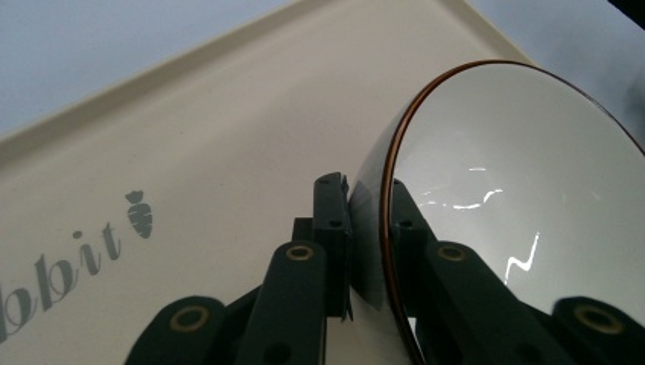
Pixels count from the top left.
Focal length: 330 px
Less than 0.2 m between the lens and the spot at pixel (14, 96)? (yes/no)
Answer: yes
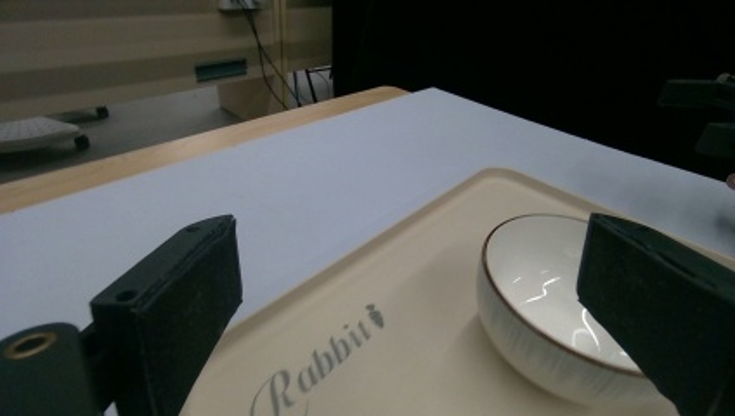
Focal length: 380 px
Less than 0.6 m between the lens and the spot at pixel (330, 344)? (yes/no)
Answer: yes
